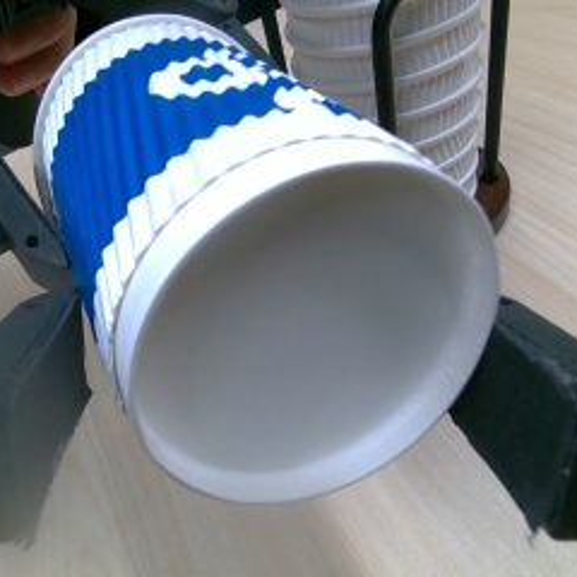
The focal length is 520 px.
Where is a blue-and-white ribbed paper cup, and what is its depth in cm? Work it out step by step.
Location: (282, 251)
Edge pixels: (137, 431), (335, 104)
Span in the image = √((335 − 137)² + (431 − 104)²) = 382 px
Physical span ≈ 4.9 cm
Depth = focal length × physical span ÷ span in the image = 520 × 4.9 ÷ 382 = 6.7 cm
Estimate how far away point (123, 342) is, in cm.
6.1
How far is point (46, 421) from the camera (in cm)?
8.0
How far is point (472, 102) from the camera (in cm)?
21.7
